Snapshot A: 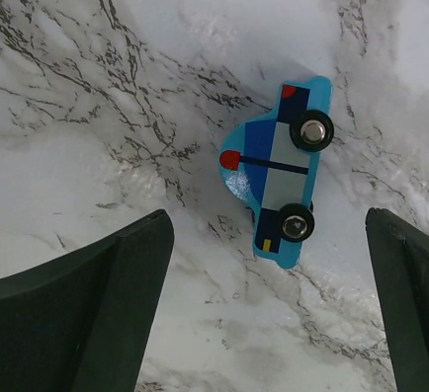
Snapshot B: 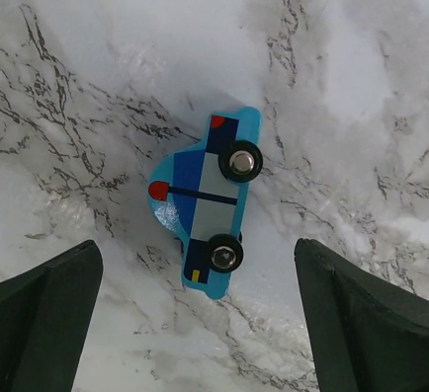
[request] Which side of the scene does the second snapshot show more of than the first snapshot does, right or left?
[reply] right
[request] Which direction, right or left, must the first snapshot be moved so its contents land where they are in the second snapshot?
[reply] left
